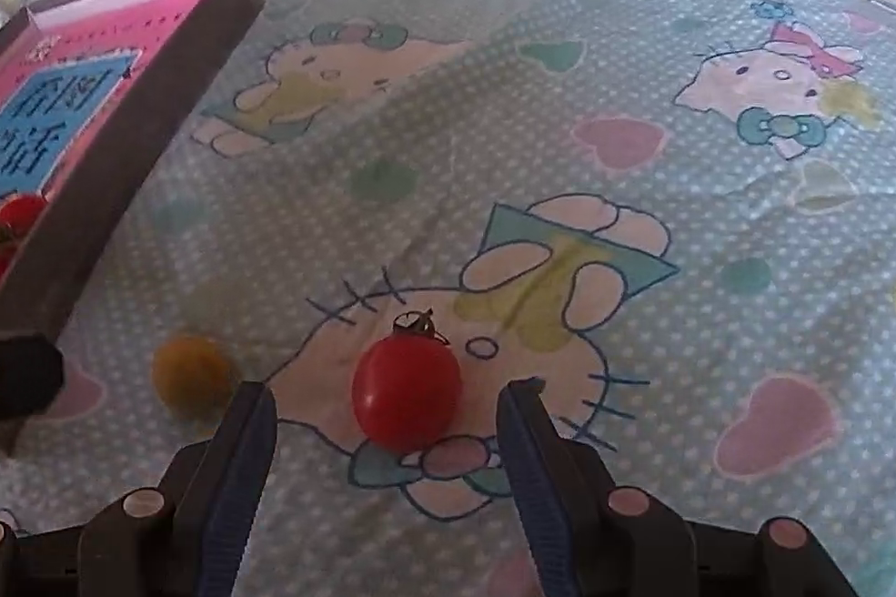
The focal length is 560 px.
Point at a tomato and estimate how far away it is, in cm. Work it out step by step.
Location: (408, 376)
Edge pixels: (355, 416), (455, 357)
Apparent size = sqrt((455 - 355)^2 + (416 - 357)^2) = 116 px
Real size ≈ 3.0 cm
Depth = focal length * real size / apparent size = 560 * 3.0 / 116 = 14.5 cm
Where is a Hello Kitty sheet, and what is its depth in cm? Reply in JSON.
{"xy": [702, 154], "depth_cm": 18.2}
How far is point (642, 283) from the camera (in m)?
0.157
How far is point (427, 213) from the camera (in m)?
0.191
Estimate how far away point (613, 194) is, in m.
0.180
